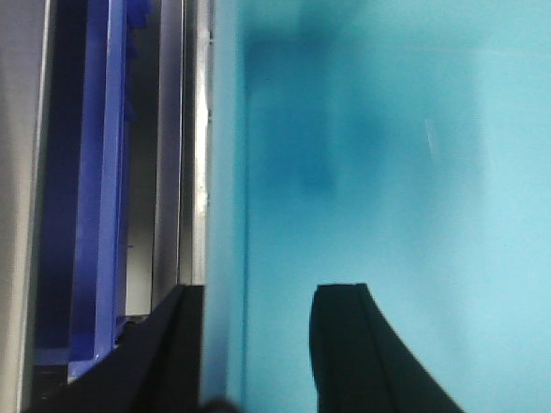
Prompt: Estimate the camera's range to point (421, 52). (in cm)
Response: The depth is 21.0 cm.

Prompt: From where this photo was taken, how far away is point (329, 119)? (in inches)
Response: That's 8.1 in.

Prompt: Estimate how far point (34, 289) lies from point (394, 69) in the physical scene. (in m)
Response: Looks like 0.179 m.

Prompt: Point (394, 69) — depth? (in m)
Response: It's roughly 0.209 m from the lens.

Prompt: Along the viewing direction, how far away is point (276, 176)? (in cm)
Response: Roughly 20.8 cm from the viewpoint.

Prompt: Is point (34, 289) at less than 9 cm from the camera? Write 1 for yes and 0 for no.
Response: 0

